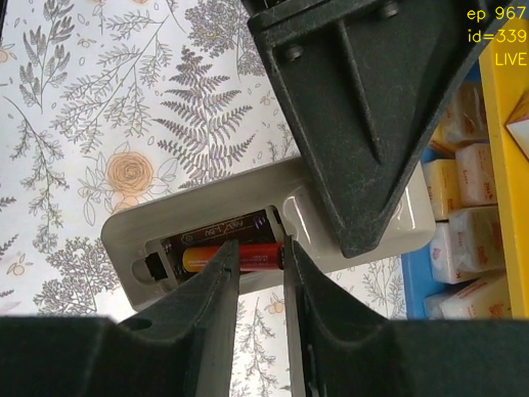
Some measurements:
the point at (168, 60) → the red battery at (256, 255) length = 0.29 m.
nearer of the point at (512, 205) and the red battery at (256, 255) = The red battery at (256, 255).
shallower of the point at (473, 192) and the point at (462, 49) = The point at (462, 49).
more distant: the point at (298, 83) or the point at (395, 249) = The point at (395, 249).
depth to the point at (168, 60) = 0.38 m.
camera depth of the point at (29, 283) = 0.32 m.
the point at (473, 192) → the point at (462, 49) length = 0.38 m.
